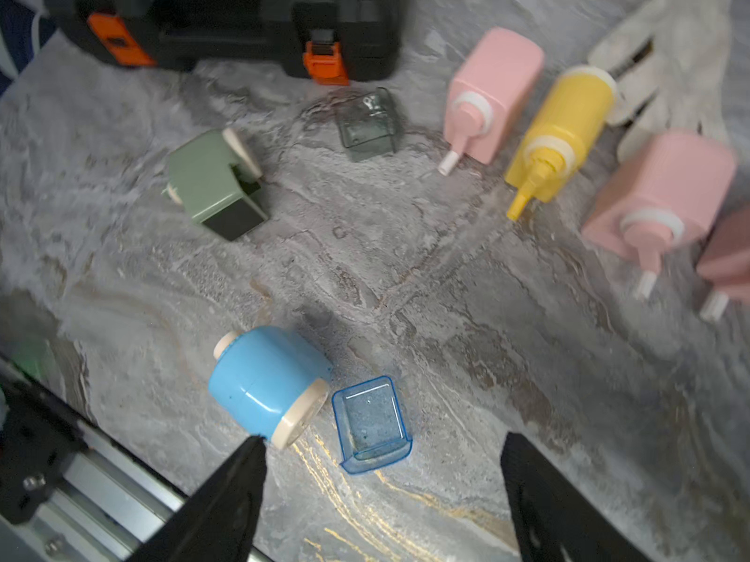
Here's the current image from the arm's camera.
The green sharpener near (212, 166) sits 11in from the camera.
The true width of the green sharpener near (212, 166) is 3in.
Measured from the camera, the tool case is 12in away.
